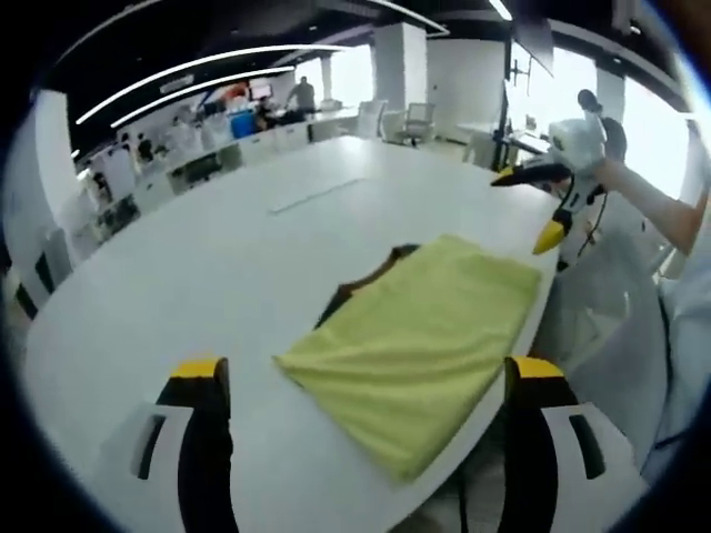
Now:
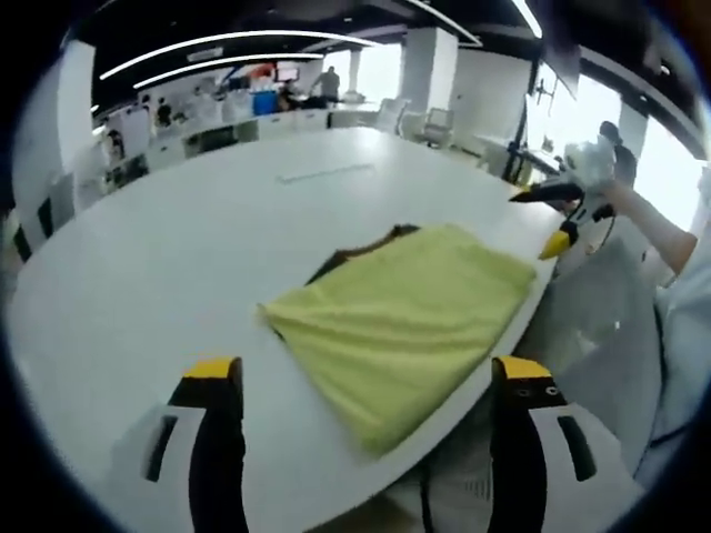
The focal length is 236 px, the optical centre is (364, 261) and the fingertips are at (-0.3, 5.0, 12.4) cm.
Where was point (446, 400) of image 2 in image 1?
[464, 422]
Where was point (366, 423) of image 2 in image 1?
[395, 456]
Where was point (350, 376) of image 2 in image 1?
[374, 415]
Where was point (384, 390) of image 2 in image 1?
[408, 423]
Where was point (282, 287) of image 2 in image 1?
[294, 335]
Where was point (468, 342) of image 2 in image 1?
[481, 362]
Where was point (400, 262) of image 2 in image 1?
[404, 287]
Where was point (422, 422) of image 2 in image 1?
[445, 446]
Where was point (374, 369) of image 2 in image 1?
[396, 404]
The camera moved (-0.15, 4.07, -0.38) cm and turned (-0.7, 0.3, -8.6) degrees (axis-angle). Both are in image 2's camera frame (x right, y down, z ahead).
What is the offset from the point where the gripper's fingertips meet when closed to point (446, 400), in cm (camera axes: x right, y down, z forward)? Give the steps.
Match in image 1: (464, 422)
Lens distortion: too large to triangulate
Depth ≈ 18.9 cm
Right of the camera ≈ 7.8 cm
Down from the camera ≈ 13.4 cm
From the fingertips = (right, down, depth) - fingertips = (7.8, 13.4, 18.9) - (-0.3, 5.0, 12.4) = (8.1, 8.4, 6.5) cm
Between the fingers? no
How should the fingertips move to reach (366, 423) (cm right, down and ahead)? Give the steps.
Match in image 1: (395, 456)
Lens distortion: too large to triangulate
Depth ≈ 16.8 cm
Right of the camera ≈ 0.2 cm
Down from the camera ≈ 13.9 cm
From the fingertips = (right, down, depth) - fingertips = (0.2, 13.9, 16.8) - (-0.3, 5.0, 12.4) = (0.5, 8.9, 4.4) cm
Between the fingers? no
